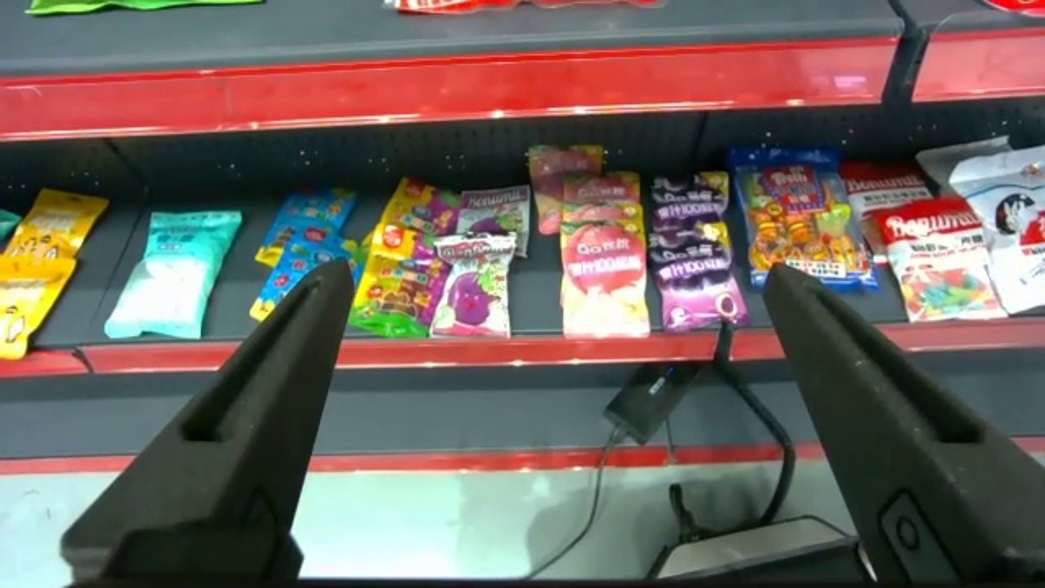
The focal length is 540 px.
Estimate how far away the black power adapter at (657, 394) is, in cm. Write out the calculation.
True size ≈ 9.5 cm
Endpoints: (633, 375), (673, 407)
Apparent size = √((673 − 633)² + (407 − 375)²) = 51 px
Depth = focal length × true size ÷ apparent size = 540 × 9.5 ÷ 51 = 100.6 cm
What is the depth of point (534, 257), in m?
0.764
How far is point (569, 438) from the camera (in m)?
1.027
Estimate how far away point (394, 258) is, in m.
0.759
